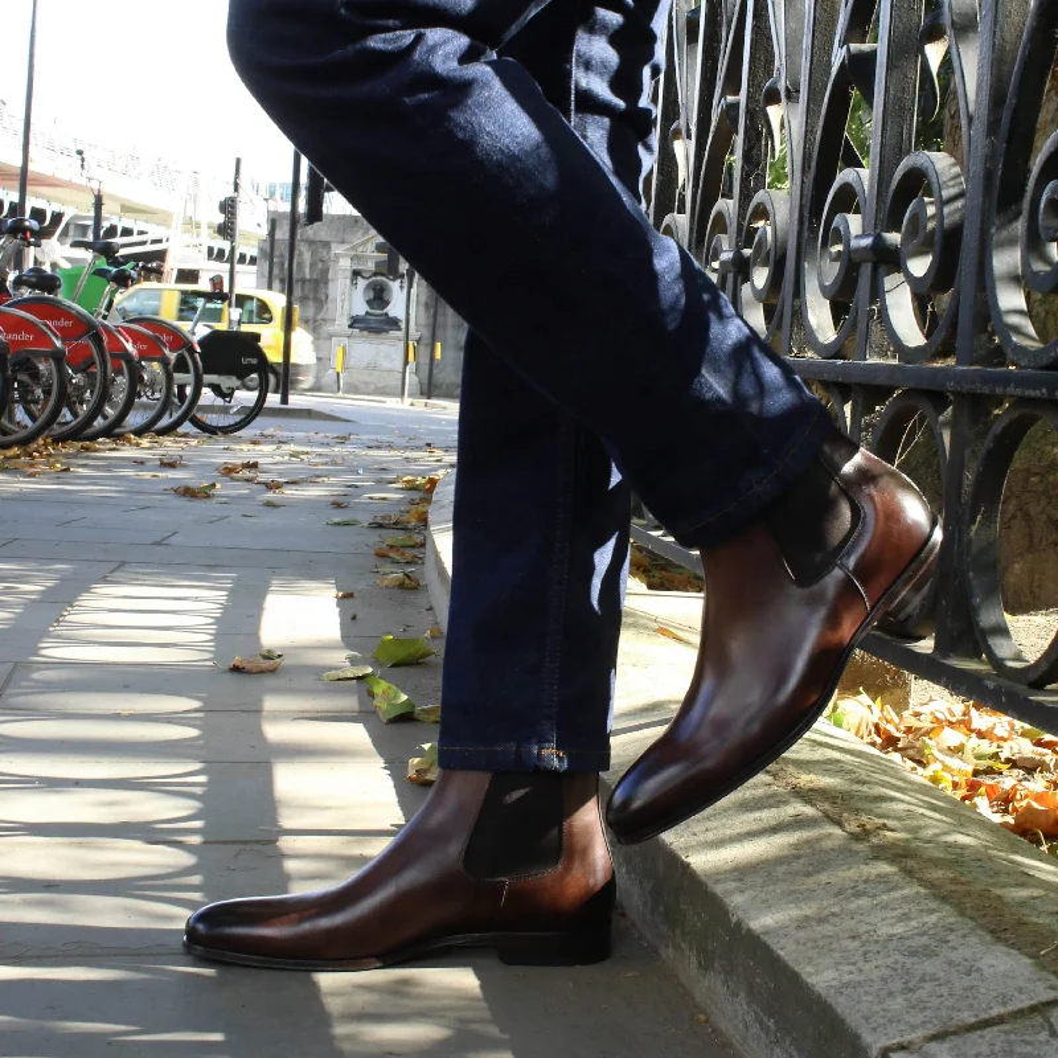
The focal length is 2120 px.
If I drew a straight line from the brown chelsea boot at (446, 886) to the jeans leg at (529, 582), how long would it be? I need it in m. No need to be exact. Answer in JSON. Answer: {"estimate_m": 0.2}
What's the length of the vector from pixel (224, 813) to the boot sole at (501, 942)? I need it in m. No need to be exact. Answer in JSON. Answer: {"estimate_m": 0.4}
Depth of the jeans leg at (529, 582) from the viewer? I need it in m. No need to be exact. Answer in JSON. Answer: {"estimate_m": 1.5}
quick check: the boot sole at (501, 942) or pixel (224, 813) closer to cam? Answer in JSON. Answer: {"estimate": "boot sole at (501, 942)"}
Say the depth of the brown chelsea boot at (446, 886). I need it in m. No need to be exact. Answer in JSON. Answer: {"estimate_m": 1.5}
